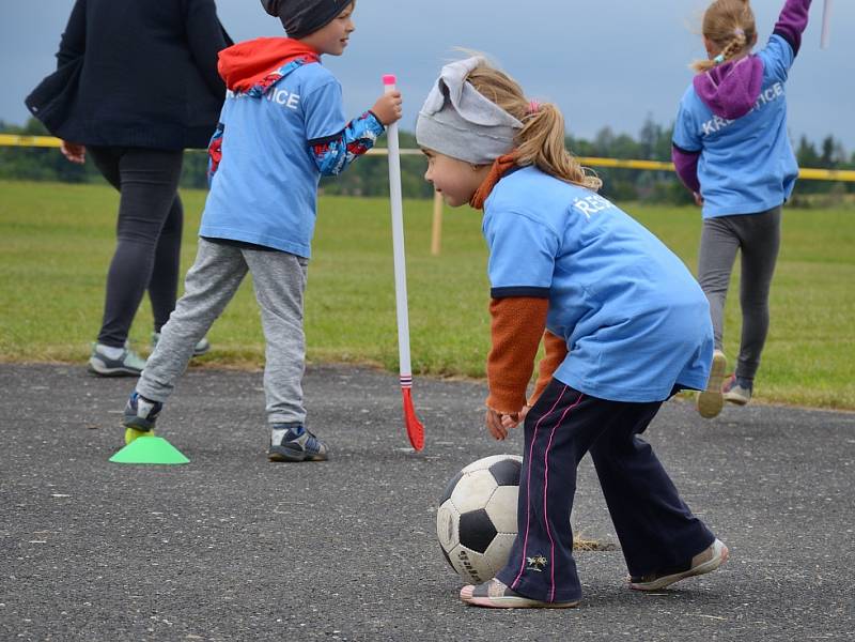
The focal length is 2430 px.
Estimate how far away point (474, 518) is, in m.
6.36
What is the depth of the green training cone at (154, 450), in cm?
907.6
